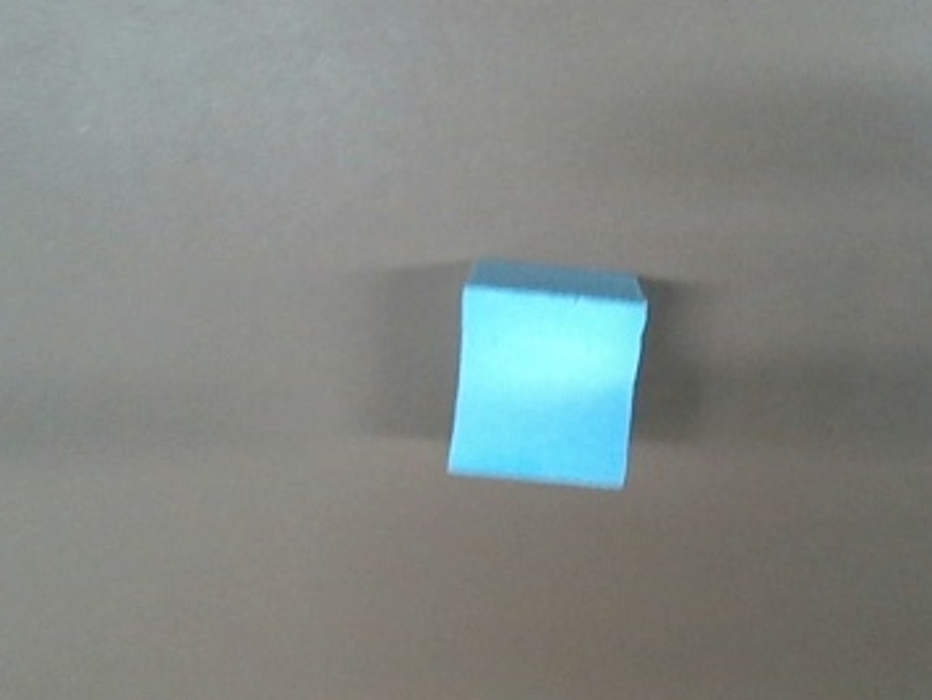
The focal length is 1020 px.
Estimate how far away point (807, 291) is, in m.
0.371
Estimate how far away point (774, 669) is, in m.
0.414
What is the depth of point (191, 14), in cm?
34.4
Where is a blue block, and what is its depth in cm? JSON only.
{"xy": [544, 380], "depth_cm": 32.1}
